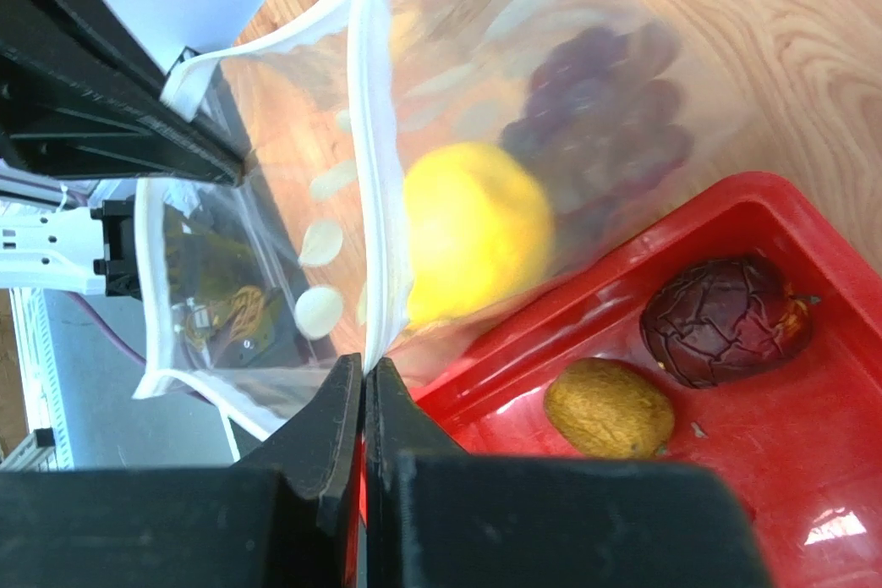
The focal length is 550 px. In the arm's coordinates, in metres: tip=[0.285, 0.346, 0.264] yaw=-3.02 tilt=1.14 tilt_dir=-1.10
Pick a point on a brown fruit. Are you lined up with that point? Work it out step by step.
Brown fruit: at (606, 409)
Where the gripper would land if lowered vertically: (580, 373)
Gap right in the picture ≈ 0.015 m
Gap up in the picture ≈ -0.020 m
Picture right, in the arm's axes = (cos(yaw), sin(yaw)) = (cos(-3.02), sin(-3.02)) = (-0.993, -0.121)
Picture up, in the arm's axes = (-sin(yaw), cos(yaw)) = (0.121, -0.993)
Move = gap right × picture right + gap up × picture up = 0.015 × (-0.993, -0.121) + (-0.020) × (0.121, -0.993) = (-0.017, 0.018) m
Target = tip + move = (0.285, 0.346) + (-0.017, 0.018) = (0.268, 0.364) m
Distance to move = √((-0.017)² + 0.018²) = 0.025 m
Lined up (within 0.02 m)? 0.025 ≥ 0.02, so no
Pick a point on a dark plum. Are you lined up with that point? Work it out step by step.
Dark plum: at (725, 320)
Where the gripper would land if lowered vertically: (580, 373)
Gap right in the picture ≈ 0.074 m
Gap up in the picture ≈ 0.023 m
Picture right, in the arm's axes = (cos(yaw), sin(yaw)) = (cos(-3.02), sin(-3.02)) = (-0.993, -0.121)
Picture up, in the arm's axes = (-sin(yaw), cos(yaw)) = (0.121, -0.993)
Move = gap right × picture right + gap up × picture up = 0.074 × (-0.993, -0.121) + 0.023 × (0.121, -0.993) = (-0.071, -0.032) m
Target = tip + move = (0.285, 0.346) + (-0.071, -0.032) = (0.214, 0.314) m
Distance to move = √((-0.071)² + (-0.032)²) = 0.078 m
Lined up (within 0.02 m)? 0.078 ≥ 0.02, so no
